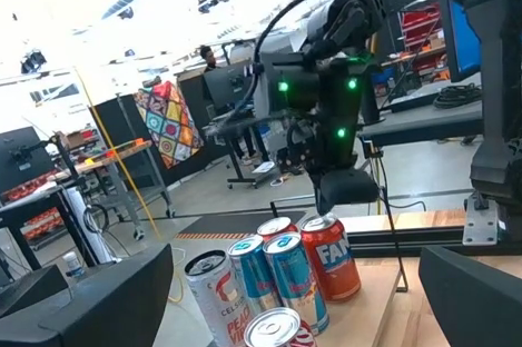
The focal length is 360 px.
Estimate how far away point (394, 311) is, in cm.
53.7
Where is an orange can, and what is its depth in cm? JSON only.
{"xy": [324, 238], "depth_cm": 49.8}
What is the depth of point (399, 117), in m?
1.070
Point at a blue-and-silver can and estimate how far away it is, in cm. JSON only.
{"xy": [297, 284], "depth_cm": 45.6}
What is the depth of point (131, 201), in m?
4.698
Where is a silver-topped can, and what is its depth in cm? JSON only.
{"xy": [215, 286], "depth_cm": 41.5}
